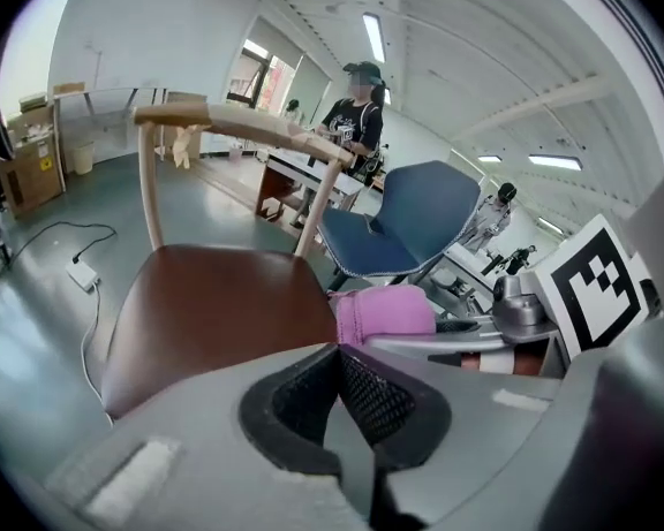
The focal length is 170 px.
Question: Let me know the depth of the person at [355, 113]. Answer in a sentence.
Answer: Along the camera's viewing axis, the person at [355, 113] is 93.3 cm out.

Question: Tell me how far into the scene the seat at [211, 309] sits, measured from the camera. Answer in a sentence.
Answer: Looking through the camera, the seat at [211, 309] is about 25.1 cm away.

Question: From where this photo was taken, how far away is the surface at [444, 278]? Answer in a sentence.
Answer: The camera sees the surface at [444, 278] at a depth of 121.8 cm.

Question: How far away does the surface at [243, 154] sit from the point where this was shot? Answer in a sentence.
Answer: The surface at [243, 154] appears at a camera distance of 281.0 cm.

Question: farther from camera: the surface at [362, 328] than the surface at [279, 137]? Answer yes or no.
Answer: no

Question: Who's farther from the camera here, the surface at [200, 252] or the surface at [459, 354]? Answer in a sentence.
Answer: As for the surface at [200, 252] and the surface at [459, 354], the farther away is the surface at [200, 252].

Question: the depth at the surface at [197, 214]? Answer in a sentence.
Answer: The surface at [197, 214] appears at a camera distance of 96.3 cm.

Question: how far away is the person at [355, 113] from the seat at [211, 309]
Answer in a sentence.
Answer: As the crow flies, the seat at [211, 309] to the person at [355, 113] is 133.6 cm.

